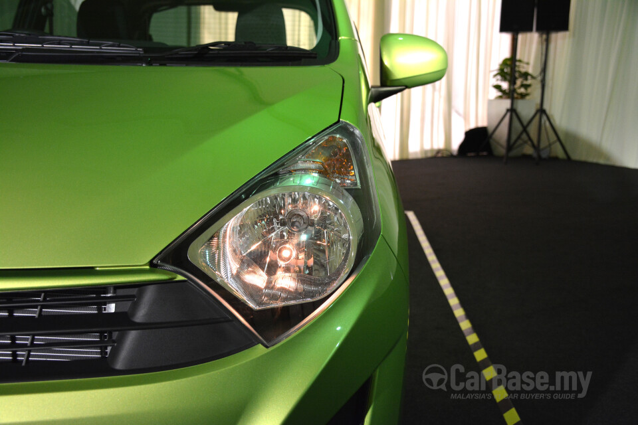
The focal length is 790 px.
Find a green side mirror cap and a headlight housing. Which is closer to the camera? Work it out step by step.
Green side mirror cap: at (411, 60), depth ~ 216.7 cm
Headlight housing: at (286, 235), depth ~ 154.4 cm
Compare the depths: 154.4 < 216.7
Closer: headlight housing
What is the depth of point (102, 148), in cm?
156.8
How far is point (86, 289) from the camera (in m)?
1.485
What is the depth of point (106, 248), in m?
1.475
